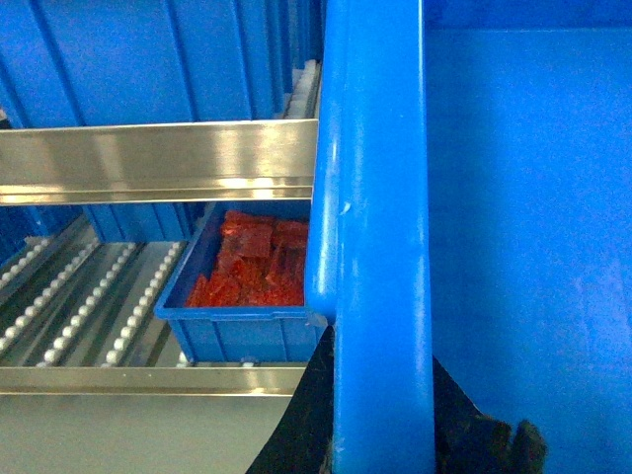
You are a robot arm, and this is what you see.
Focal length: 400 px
The camera is separated from the spot at pixel (416, 198) by 7.0 centimetres.
Ranking the spot at pixel (197, 365) and the spot at pixel (558, 221) by depth, the farther comes out as the spot at pixel (197, 365).
Seen from the camera, the spot at pixel (577, 257) lies at a depth of 22.5 centimetres.
